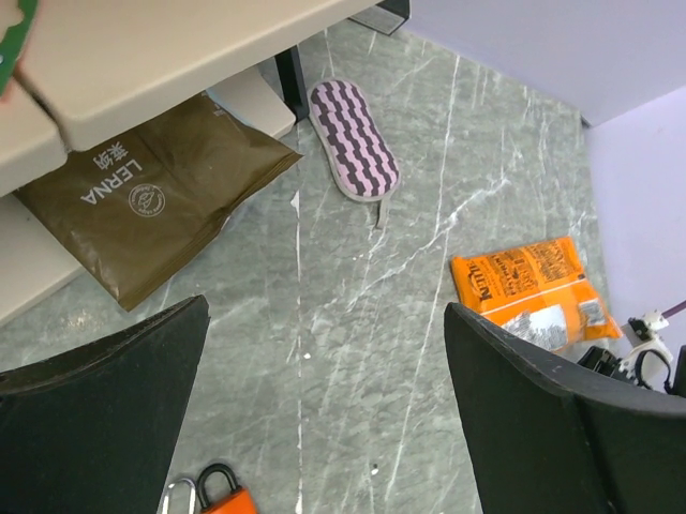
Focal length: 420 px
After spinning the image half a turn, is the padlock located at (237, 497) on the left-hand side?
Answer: no
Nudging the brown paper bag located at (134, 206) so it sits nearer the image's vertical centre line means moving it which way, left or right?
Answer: right
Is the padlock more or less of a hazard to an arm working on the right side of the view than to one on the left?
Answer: less
